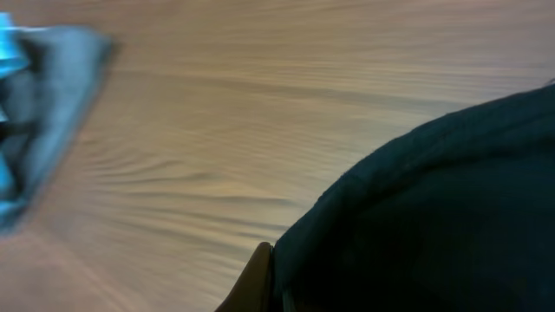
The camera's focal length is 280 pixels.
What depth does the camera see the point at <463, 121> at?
Around 17.4 cm
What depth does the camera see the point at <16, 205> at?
Around 31.5 cm
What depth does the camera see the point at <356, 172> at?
Around 19.2 cm
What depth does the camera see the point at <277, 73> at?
Around 25.3 cm
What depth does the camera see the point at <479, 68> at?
Around 18.2 cm
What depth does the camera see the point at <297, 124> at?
Around 22.6 cm
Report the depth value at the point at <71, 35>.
Around 36.8 cm
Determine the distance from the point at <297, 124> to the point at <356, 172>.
Around 6.3 cm
